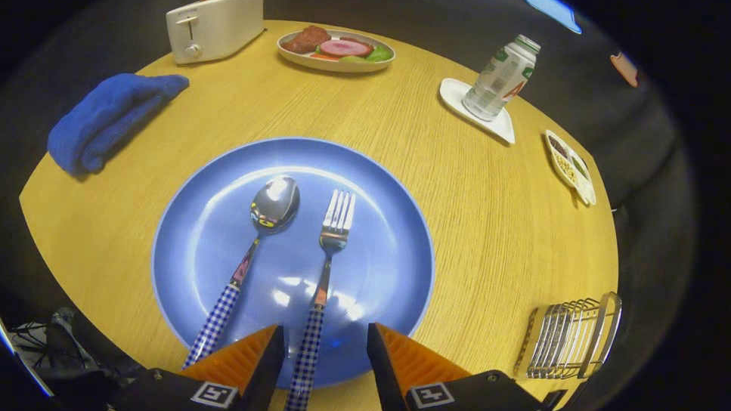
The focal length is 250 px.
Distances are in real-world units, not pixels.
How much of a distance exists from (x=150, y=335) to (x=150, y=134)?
0.974ft

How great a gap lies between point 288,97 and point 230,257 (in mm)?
268

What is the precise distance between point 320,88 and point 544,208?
410 mm

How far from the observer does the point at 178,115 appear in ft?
0.836

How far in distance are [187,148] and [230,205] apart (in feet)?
0.414

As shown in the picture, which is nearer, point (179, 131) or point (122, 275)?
point (122, 275)

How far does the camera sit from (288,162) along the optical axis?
232 millimetres

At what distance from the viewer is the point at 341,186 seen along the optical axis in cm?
23.8

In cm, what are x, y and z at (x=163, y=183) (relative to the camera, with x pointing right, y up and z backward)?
(-22.3, 3.6, -21.1)

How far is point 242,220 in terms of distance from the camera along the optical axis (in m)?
0.201

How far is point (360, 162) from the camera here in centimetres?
23.4

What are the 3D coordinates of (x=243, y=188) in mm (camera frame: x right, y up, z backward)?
(-114, 21, -214)

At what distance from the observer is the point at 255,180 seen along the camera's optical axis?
0.721 feet

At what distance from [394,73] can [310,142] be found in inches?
11.44

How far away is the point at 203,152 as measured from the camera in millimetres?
240

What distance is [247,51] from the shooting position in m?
0.358

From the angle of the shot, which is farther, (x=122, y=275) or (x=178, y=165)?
(x=178, y=165)

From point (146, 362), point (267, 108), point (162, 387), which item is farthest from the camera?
point (267, 108)

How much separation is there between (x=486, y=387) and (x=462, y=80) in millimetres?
594

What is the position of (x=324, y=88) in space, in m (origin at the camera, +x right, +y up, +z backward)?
(-0.055, 0.207, -0.338)

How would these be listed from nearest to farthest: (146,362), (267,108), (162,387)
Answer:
(162,387), (146,362), (267,108)

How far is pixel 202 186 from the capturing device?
0.191m
